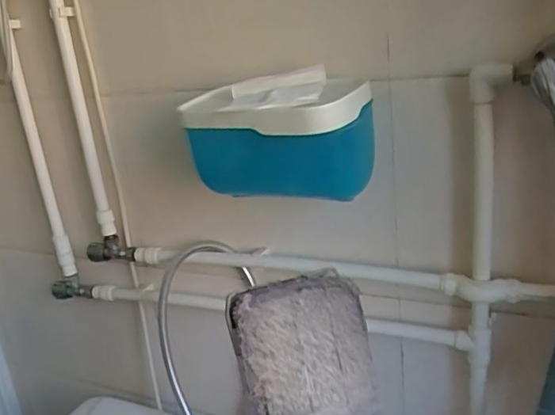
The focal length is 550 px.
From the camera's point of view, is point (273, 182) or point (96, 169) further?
point (96, 169)

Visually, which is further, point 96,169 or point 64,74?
point 96,169

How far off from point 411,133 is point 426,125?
22 mm

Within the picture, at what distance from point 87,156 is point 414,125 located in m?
0.637

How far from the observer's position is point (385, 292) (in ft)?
2.537

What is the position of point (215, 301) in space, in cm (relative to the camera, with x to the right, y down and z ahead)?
(-10.4, 15.7, 91.7)

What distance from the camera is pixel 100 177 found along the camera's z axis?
105.5 centimetres

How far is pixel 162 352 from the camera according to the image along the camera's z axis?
99.0 cm

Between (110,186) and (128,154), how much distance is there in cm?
10.7

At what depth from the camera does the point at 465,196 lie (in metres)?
0.671

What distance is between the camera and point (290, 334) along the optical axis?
32.5cm

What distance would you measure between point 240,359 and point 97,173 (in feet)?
2.732

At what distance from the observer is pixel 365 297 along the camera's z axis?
0.781 m

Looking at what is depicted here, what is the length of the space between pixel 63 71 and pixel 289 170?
0.525 metres

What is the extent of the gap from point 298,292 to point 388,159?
41.9 cm

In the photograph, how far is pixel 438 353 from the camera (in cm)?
76.6

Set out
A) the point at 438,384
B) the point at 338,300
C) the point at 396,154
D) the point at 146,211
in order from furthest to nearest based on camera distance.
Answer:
the point at 146,211 > the point at 438,384 > the point at 396,154 > the point at 338,300

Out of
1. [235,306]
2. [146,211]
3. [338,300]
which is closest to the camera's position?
[235,306]

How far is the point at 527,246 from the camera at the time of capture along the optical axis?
63.7 centimetres

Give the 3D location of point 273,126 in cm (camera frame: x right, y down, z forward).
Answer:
(-0.4, -8.7, 59.1)

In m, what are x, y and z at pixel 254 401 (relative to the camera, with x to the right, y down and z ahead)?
(-0.013, 0.105, 0.296)

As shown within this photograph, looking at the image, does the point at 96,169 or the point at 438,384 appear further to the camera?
the point at 96,169

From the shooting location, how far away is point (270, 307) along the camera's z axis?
319 mm
